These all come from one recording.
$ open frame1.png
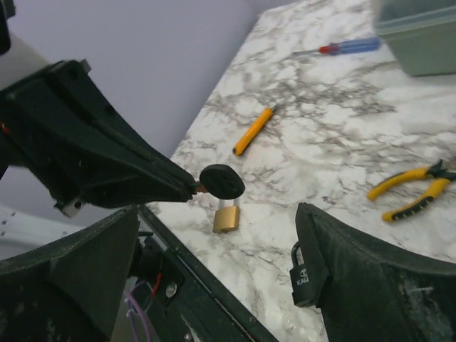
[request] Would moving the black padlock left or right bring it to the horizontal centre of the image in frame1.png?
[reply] left
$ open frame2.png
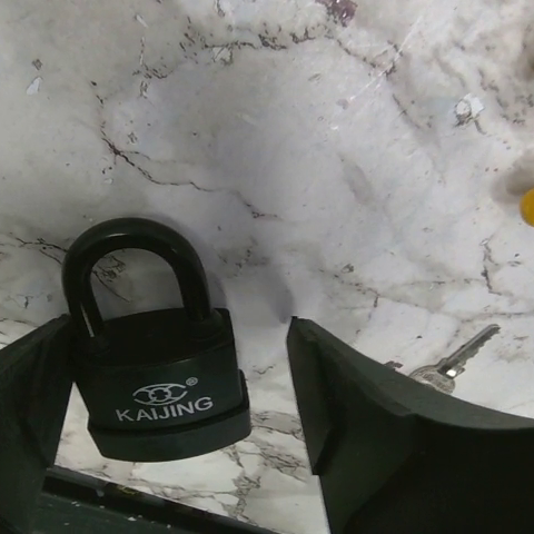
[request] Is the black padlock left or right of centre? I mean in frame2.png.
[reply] left
